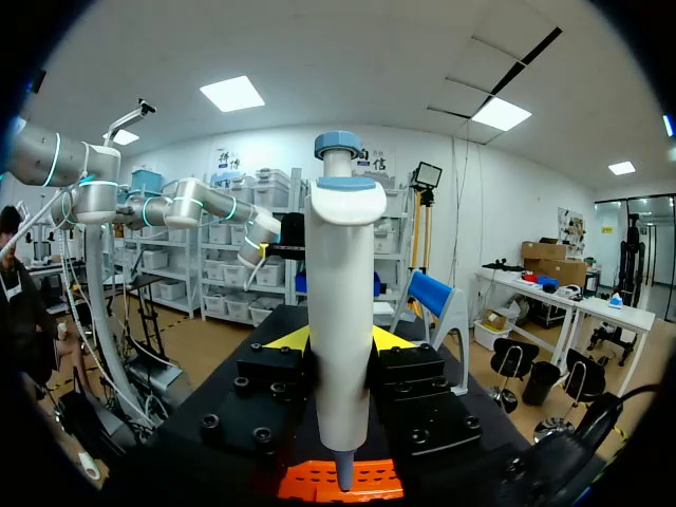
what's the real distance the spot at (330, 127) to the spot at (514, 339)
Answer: about 141.3in
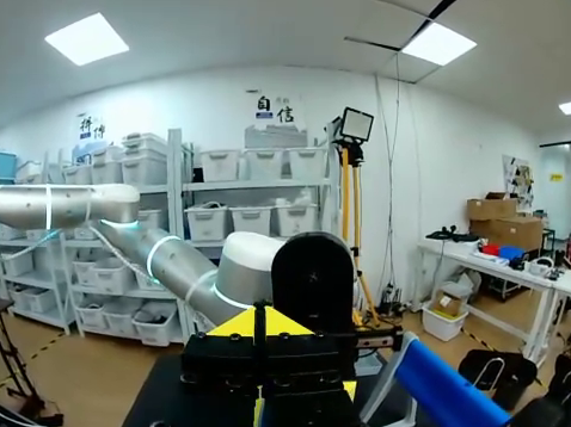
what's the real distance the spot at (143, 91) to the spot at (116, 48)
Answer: about 27.6in
